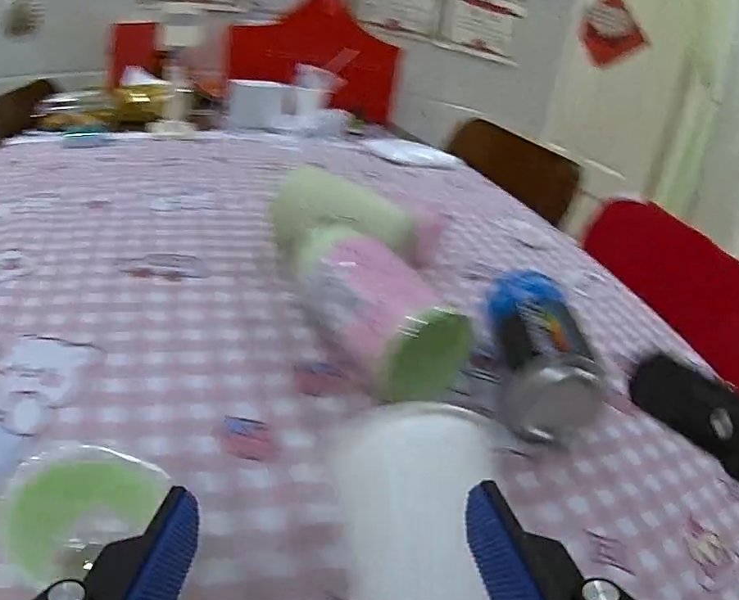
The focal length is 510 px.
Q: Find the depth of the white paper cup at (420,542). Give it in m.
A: It's about 0.145 metres away.
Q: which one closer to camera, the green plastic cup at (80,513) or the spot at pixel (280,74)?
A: I'd say the green plastic cup at (80,513).
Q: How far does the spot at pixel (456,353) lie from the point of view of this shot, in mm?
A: I'd estimate 283 millimetres.
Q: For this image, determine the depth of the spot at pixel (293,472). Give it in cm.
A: 22.9 centimetres.
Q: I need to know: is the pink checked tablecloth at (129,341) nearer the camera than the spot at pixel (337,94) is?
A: yes
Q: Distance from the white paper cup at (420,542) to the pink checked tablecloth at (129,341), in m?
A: They're about 0.222 metres apart.
